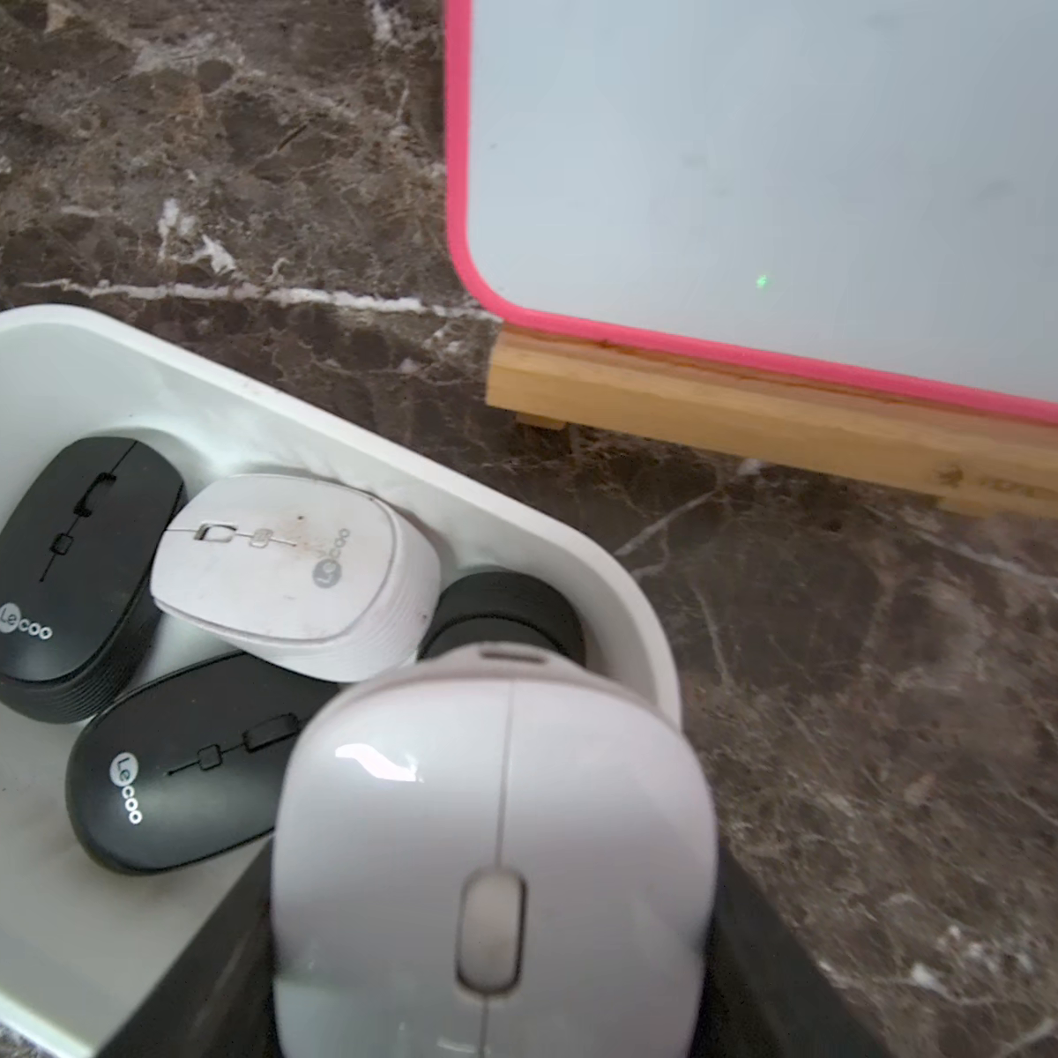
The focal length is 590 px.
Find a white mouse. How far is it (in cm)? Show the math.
Location: (495, 879)
Edge pixels: (274, 851), (716, 851)
Apparent span = 716 − 274 = 442 px
Actual span ≈ 5.5 cm
Distance from the camera = focal length × actual span ÷ apparent span = 590 × 5.5 ÷ 442 = 7.3 cm
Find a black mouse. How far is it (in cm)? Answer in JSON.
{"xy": [60, 614], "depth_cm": 19.9}
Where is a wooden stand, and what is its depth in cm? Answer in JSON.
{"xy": [994, 465], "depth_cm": 16.5}
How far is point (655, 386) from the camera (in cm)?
17.1
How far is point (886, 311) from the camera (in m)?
0.159
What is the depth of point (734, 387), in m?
0.171
